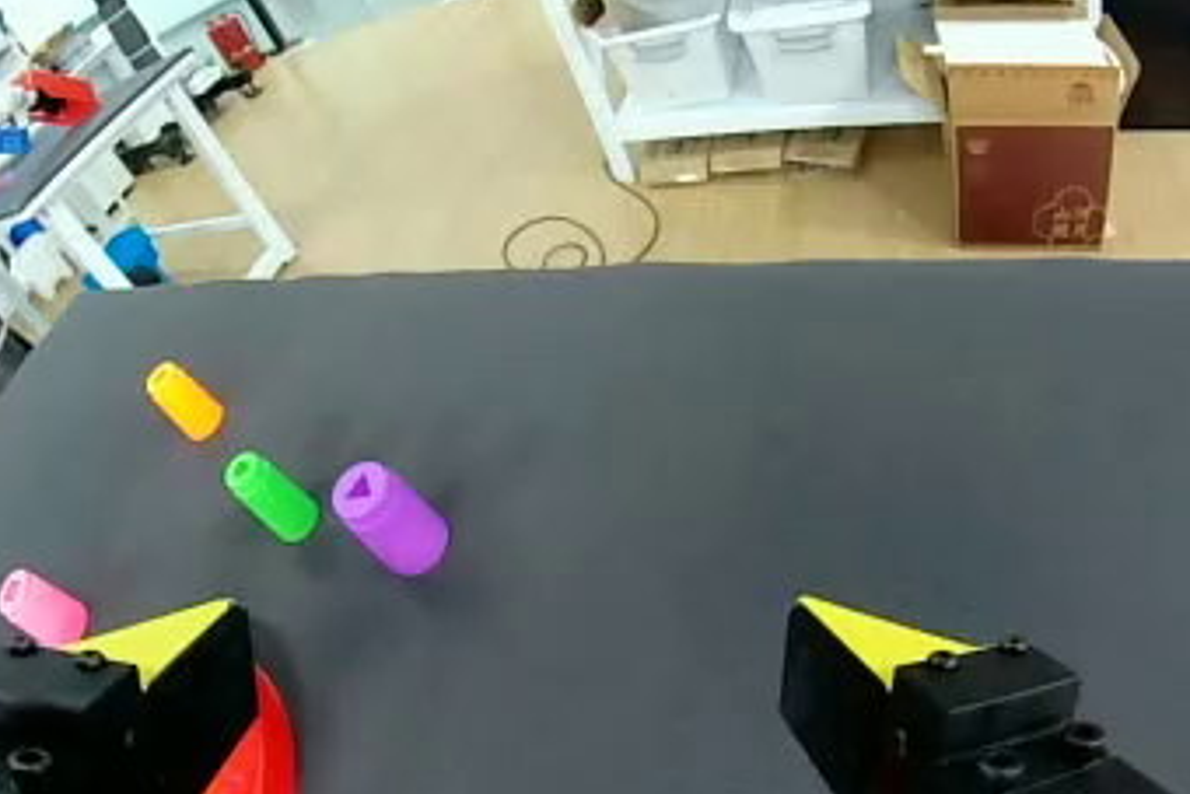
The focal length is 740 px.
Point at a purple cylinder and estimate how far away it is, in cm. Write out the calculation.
Location: (390, 519)
Endpoints: (344, 473), (436, 565)
Size in pixels = sqrt((436 - 344)^2 + (565 - 473)^2) = 130 px
Real size: about 6.3 cm
Distance from the camera = focal length * real size / size in pixels = 740 * 6.3 / 130 = 35.9 cm
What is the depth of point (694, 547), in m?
0.308
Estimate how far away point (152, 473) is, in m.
0.494
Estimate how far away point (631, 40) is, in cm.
153.8
